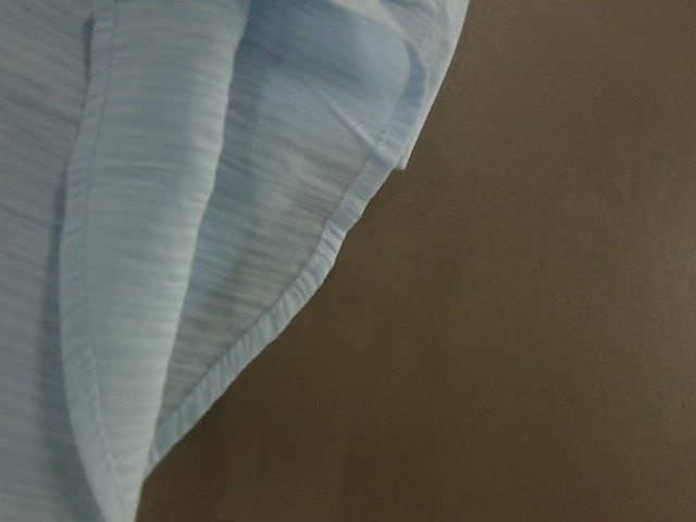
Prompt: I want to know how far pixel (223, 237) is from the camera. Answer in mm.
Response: 176 mm

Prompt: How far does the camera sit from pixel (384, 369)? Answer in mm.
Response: 193 mm

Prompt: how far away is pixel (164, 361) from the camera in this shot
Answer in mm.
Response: 166 mm

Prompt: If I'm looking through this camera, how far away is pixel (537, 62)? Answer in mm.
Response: 220 mm

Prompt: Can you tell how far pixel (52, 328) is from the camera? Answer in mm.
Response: 159 mm

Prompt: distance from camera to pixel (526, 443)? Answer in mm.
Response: 210 mm

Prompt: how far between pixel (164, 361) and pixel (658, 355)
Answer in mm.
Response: 215 mm

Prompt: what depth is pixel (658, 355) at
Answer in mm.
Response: 232 mm

